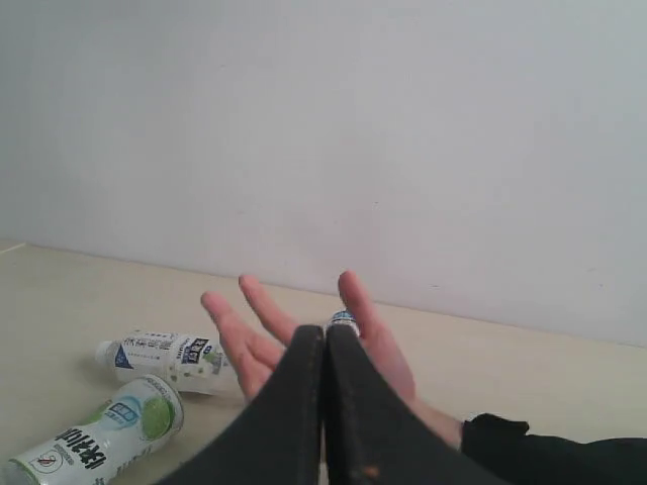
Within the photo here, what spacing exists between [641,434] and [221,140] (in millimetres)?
669

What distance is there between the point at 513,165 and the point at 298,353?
0.615 m

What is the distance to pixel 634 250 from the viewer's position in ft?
2.068

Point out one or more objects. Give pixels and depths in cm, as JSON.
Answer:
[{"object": "white-blue bottle", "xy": [167, 356], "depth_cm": 56.5}, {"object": "white-green bottle", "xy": [102, 435], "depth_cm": 43.7}]

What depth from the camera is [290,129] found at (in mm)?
753

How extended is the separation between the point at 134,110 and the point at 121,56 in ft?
0.288

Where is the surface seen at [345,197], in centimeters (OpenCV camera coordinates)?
(3.5, -4.0, 75.6)

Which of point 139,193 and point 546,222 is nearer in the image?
point 546,222

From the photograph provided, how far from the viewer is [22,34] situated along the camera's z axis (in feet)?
2.908

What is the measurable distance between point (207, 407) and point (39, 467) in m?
0.191

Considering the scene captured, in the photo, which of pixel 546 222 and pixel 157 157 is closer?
pixel 546 222

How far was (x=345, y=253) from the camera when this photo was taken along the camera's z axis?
788 millimetres

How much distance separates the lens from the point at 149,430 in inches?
18.29

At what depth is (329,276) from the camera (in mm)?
814

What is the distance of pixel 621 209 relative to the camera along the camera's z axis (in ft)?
2.035

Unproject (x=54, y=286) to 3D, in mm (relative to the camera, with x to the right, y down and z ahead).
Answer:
(-457, 107, 858)

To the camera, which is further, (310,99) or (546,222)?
(310,99)

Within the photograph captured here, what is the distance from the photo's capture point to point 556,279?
26.73 inches
